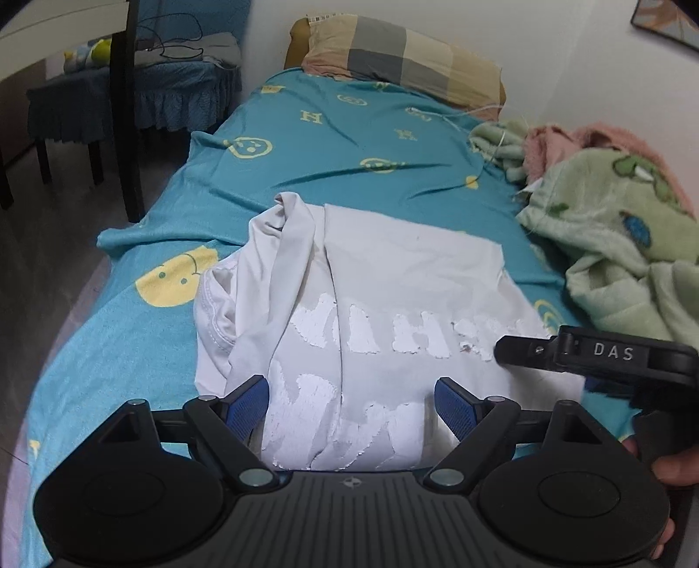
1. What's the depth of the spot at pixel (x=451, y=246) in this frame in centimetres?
~30.4cm
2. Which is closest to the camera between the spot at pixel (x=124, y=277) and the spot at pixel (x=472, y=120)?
the spot at pixel (x=124, y=277)
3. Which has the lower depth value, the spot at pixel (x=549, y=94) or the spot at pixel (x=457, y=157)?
the spot at pixel (x=457, y=157)
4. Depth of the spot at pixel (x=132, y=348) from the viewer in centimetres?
~19.3cm
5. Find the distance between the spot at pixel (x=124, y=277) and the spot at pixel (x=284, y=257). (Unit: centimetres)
~16.6cm
